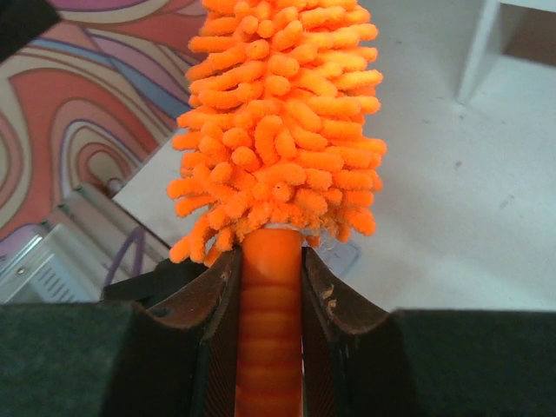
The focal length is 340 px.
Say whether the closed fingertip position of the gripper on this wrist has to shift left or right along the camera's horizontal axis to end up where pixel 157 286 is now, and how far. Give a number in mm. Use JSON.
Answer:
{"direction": "left", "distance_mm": 66}

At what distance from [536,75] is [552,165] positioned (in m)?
0.12

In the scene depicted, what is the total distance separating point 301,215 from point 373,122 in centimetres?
30.2

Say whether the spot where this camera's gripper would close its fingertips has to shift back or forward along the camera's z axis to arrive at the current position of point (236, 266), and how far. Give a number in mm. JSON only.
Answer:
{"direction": "back", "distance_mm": 33}

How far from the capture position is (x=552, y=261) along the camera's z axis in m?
0.28

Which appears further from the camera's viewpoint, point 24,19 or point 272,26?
point 24,19

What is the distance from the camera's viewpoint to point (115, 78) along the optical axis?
434 mm

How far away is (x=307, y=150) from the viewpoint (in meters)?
0.13

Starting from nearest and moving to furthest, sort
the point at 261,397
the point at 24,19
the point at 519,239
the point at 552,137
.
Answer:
the point at 261,397 → the point at 24,19 → the point at 519,239 → the point at 552,137

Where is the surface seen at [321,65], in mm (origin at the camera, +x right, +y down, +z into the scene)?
(18, -61, 143)

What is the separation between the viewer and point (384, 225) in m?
0.33

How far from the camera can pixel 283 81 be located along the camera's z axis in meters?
0.13

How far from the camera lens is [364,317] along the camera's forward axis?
74 mm

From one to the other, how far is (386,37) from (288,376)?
46.9 centimetres

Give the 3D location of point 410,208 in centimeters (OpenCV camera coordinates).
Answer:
(12.9, -0.4, 33.3)

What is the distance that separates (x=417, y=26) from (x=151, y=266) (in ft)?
1.47

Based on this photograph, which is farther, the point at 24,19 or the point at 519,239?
the point at 519,239

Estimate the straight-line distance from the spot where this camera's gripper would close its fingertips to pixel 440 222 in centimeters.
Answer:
22.9

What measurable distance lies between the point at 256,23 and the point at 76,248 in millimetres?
373

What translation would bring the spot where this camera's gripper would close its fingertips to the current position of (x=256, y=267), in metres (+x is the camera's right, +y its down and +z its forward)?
(-0.006, 0.002, -0.027)

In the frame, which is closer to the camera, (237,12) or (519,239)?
(237,12)

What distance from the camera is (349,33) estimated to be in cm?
14.6

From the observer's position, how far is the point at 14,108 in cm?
36.4

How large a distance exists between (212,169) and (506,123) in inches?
13.73

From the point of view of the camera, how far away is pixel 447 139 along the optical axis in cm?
35.9

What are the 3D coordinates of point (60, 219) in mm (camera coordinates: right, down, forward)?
(-277, 9, 436)

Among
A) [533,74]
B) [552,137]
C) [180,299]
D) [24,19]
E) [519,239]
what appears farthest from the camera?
[533,74]
